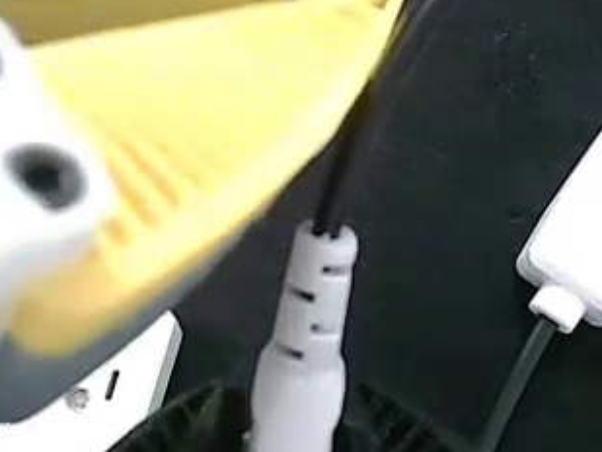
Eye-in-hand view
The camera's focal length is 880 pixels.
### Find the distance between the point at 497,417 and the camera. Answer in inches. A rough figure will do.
8

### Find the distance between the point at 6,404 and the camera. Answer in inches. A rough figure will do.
3

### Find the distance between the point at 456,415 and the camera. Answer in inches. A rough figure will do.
8

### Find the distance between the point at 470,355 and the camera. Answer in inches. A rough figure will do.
8

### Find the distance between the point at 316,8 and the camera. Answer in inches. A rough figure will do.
4

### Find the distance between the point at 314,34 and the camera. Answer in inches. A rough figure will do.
4

